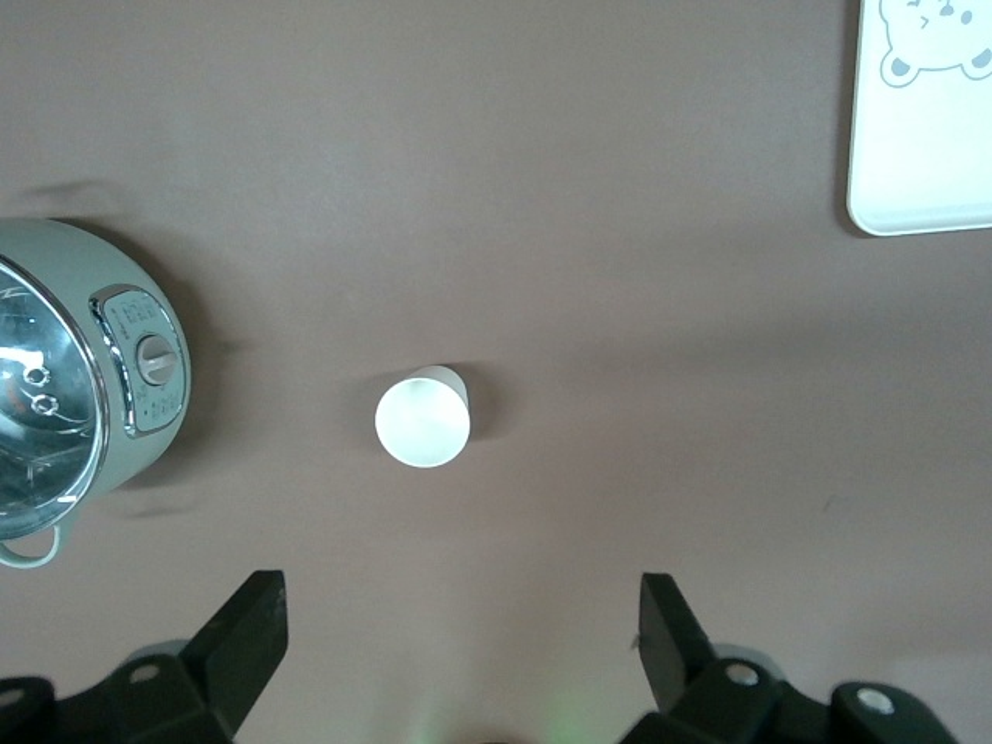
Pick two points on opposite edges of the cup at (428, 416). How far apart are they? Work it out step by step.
Real size ≈ 7.7 cm
Opposite edges: (375, 421), (469, 413)
Apparent size = √((469 - 375)² + (421 - 413)²) = 94 px
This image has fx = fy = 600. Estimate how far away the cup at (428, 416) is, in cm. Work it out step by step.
Depth = focal length · real size / apparent size = 600 · 7.7 / 94 = 49.1 cm
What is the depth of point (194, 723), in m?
0.09
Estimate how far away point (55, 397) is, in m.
0.47
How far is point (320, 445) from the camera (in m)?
0.58
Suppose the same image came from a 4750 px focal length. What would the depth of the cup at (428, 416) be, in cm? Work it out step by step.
Depth = focal length · real size / apparent size = 4750 · 7.7 / 94 = 389.1 cm
